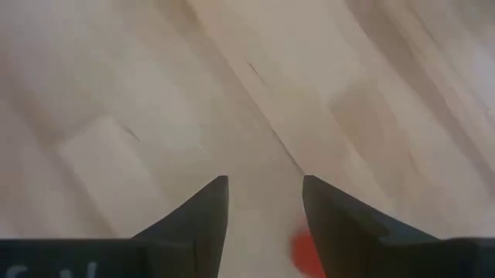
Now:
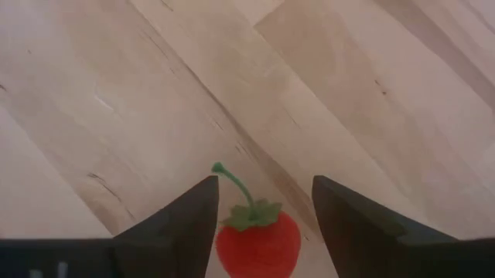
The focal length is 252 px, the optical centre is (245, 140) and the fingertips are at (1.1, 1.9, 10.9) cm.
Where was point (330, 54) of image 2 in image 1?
[381, 135]
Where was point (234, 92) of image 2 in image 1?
[309, 156]
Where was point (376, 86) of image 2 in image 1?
[411, 164]
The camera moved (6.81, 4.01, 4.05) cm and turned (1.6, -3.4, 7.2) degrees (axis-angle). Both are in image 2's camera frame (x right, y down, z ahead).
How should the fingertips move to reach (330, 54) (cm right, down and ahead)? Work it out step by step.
Match in image 1: (381, 135)
Lens distortion: small
Corrected for the turn = (381, 135) rotated by (-1.6, 3.4, -7.2) degrees = (399, 123)
Disparity in x = 399 - 330 = 69 px
Pixels from centre = 399 - 245 = 154 px
Depth = (focal length · move right - pixels from centre · move ahead) / disparity = (252 · 6.81 - 154 · 4.05) / 69 = (1716.12 - 623.7) / 69 = 1092.42 / 69 = 15.8 cm
Right of the camera = (x - centre x) · depth / focal length = (330 - 245) · 15.8 / 252 = 5.3 cm
Down from the camera = (y - centre y) · depth / focal length = (54 - 140) · 15.8 / 252 = -5.4 cm
Offset = (right, down, depth) - fingertips = (5.3, -5.4, 15.8) - (1.1, 1.9, 10.9) = (4.2, -7.3, 4.9) cm
Between the fingers? no
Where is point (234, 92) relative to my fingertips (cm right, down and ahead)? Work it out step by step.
Match in image 1: (309, 156)
Lens distortion: small
Corrected for the turn = (309, 156) rotated by (-1.6, 3.4, -7.2) degrees = (327, 154)
Disparity in x = 327 - 234 = 93 px
Pixels from centre = 327 - 245 = 82 px
Depth = (focal length · move right - pixels from centre · move ahead) / disparity = (252 · 6.81 - 82 · 4.05) / 93 = (1716.12 - 332.1) / 93 = 1384.02 / 93 = 14.9 cm
Right of the camera = (x - centre x) · depth / focal length = (234 - 245) · 14.9 / 252 = -0.7 cm
Down from the camera = (y - centre y) · depth / focal length = (92 - 140) · 14.9 / 252 = -2.8 cm
Offset = (right, down, depth) - fingertips = (-0.7, -2.8, 14.9) - (1.1, 1.9, 10.9) = (-1.8, -4.7, 4.0) cm
Between the fingers? no
